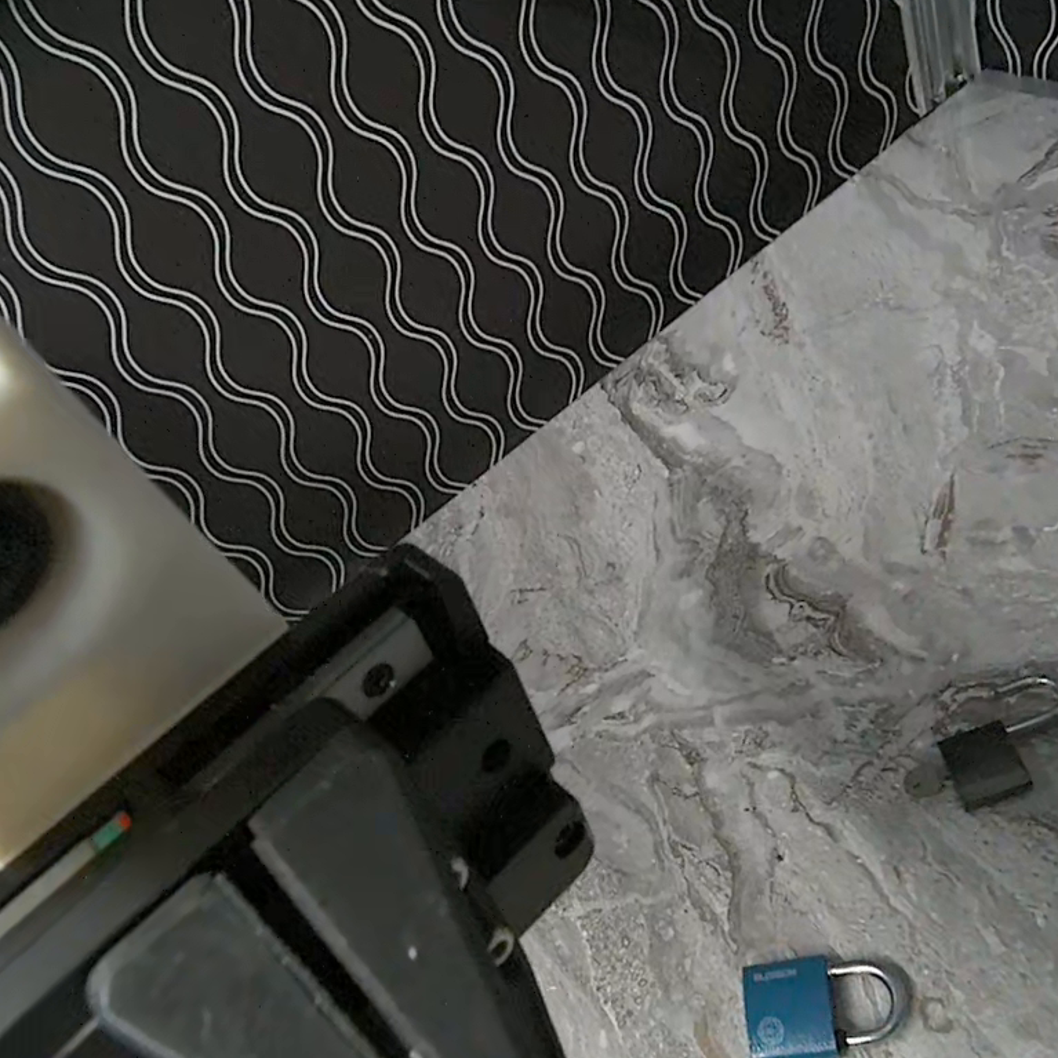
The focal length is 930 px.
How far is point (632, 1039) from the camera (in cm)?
40.3
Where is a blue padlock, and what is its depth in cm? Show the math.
Pixel: (797, 1032)
Edges: (746, 1016), (909, 994)
Apparent size = √((909 - 746)² + (1016 - 994)²) = 164 px
Real size ≈ 6.3 cm
Depth = focal length × real size / apparent size = 930 × 6.3 / 164 = 35.7 cm
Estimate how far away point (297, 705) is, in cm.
14.3
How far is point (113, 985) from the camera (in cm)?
11.2
